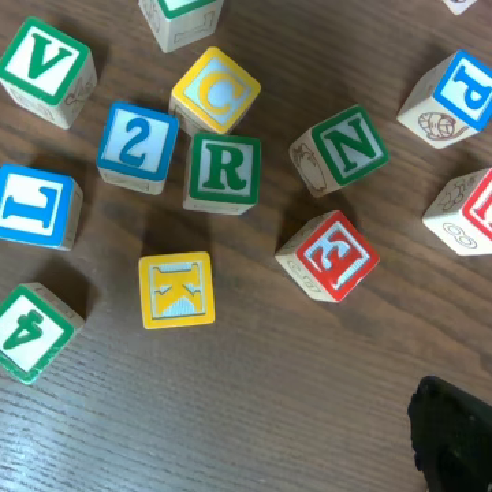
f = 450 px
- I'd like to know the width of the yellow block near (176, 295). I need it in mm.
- about 30 mm
